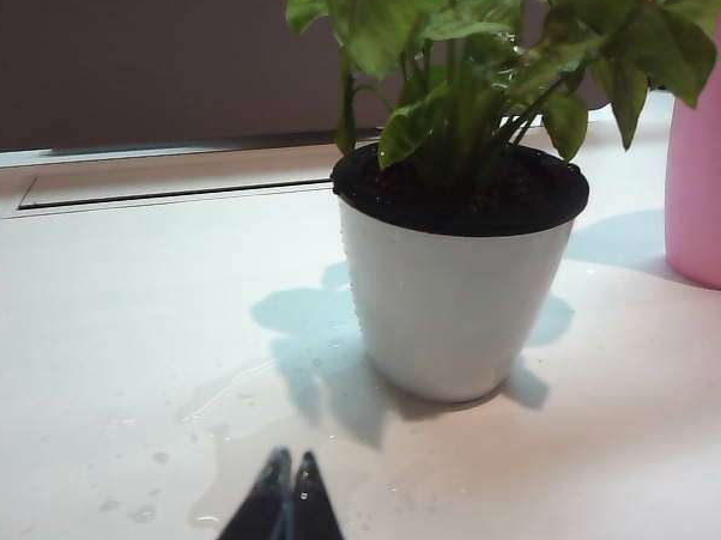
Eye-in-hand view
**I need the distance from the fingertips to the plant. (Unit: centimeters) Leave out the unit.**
21.4

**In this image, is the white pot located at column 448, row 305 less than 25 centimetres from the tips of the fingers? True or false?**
True

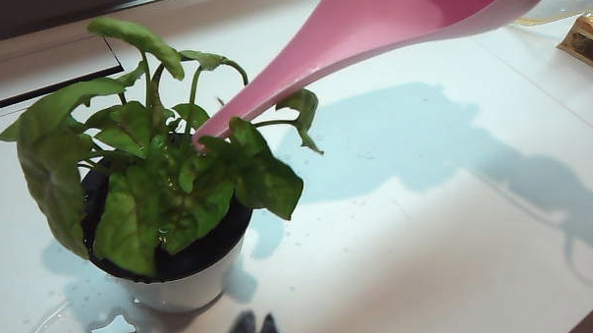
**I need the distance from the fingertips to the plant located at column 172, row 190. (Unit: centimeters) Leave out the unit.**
18.2

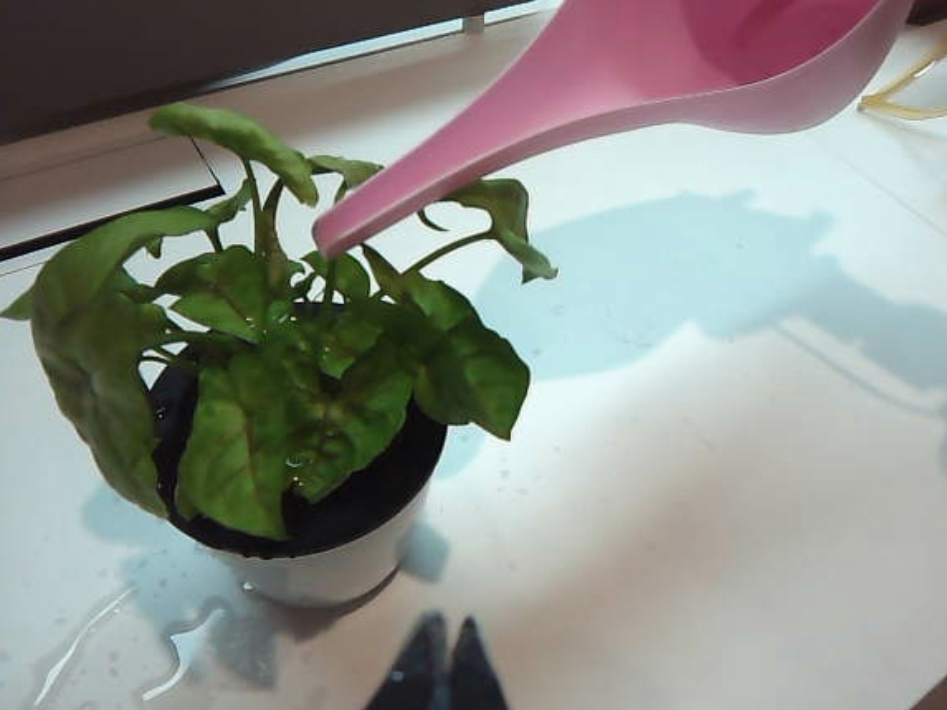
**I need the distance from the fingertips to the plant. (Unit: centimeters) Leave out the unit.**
18.1

